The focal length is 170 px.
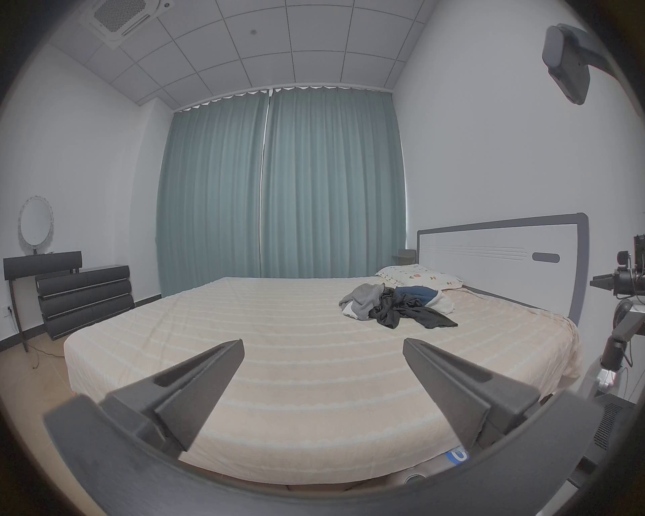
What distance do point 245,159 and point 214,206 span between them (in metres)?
0.683

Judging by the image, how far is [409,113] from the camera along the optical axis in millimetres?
1526

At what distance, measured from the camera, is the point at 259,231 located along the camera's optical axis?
74.29 inches

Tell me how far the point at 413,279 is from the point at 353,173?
4.599 ft

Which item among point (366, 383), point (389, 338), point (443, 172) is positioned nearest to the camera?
point (366, 383)

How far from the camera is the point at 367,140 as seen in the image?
1855 millimetres

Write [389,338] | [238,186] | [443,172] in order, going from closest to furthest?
[389,338] → [443,172] → [238,186]

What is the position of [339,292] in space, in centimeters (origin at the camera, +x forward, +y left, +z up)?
(113.5, -11.8, -23.1)

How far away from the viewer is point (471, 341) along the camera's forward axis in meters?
0.422

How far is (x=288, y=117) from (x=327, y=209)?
1.319 meters

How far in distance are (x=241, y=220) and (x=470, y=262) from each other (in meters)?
2.186

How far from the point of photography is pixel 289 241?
1.906 meters

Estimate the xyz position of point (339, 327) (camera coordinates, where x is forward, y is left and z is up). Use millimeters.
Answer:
(635, -68, -264)

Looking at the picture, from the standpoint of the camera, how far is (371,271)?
198.8cm

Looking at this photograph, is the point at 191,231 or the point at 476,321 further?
the point at 191,231

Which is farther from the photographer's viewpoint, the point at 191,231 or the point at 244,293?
the point at 191,231

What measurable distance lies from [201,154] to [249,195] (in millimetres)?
995

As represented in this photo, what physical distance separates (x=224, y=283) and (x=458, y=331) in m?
1.578

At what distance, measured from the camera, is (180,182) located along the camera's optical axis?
1821 millimetres

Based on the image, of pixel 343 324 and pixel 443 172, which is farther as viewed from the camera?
pixel 443 172

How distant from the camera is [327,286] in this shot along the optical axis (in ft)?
4.378

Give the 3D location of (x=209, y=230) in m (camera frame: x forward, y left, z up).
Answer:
(1.879, 1.356, 0.333)

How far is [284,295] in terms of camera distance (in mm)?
1069
